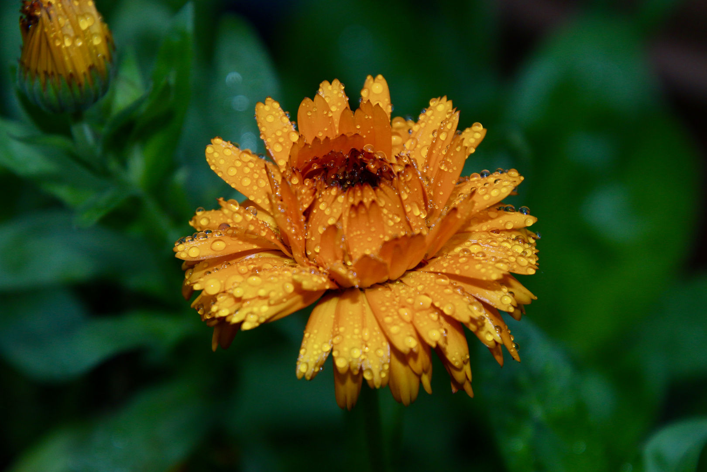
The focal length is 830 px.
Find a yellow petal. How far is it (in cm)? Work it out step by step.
Location: (374, 349)
Opposite edges: (365, 296), (379, 387)
Span in pixels = √((379 - 365)² + (387 - 296)²) = 92 px
Real span ≈ 1.4 cm
Distance from the camera = focal length × real span / span in pixels = 830 × 1.4 / 92 = 12.6 cm
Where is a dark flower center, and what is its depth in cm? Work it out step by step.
Location: (348, 169)
Opposite edges: (302, 169), (392, 168)
Span in pixels = √((392 - 302)² + (169 - 168)²) = 90 px
Real span ≈ 1.6 cm
Distance from the camera = focal length × real span / span in pixels = 830 × 1.6 / 90 = 14.8 cm
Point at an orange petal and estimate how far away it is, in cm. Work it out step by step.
Location: (254, 290)
Opposite edges: (194, 289), (330, 286)
Span in pixels = √((330 - 194)² + (289 - 286)²) = 136 px
Real span ≈ 2.2 cm
Distance from the camera = focal length × real span / span in pixels = 830 × 2.2 / 136 = 13.4 cm
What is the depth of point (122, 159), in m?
0.20
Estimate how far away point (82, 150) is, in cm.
17.7
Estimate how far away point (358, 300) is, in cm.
13.8
